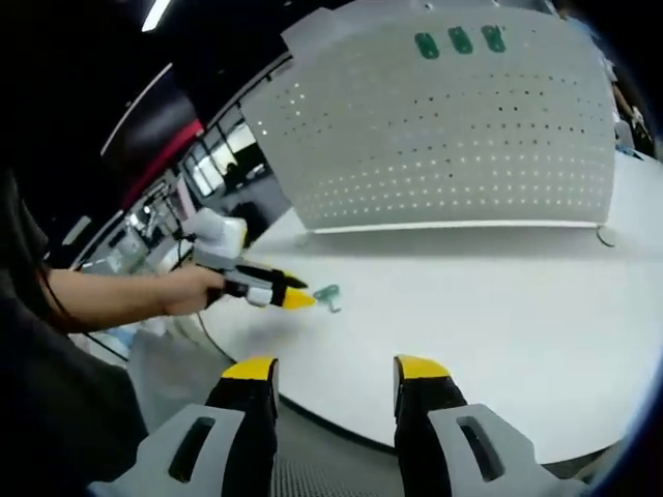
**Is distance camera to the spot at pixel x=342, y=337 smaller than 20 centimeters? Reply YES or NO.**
NO.

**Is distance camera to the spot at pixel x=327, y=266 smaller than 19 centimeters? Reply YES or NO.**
NO.

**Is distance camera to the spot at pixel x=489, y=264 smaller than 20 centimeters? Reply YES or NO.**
NO.

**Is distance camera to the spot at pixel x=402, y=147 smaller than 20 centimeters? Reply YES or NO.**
NO.

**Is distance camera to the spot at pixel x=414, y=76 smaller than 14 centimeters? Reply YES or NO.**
NO.

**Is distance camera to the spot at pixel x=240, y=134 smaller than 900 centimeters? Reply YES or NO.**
YES.

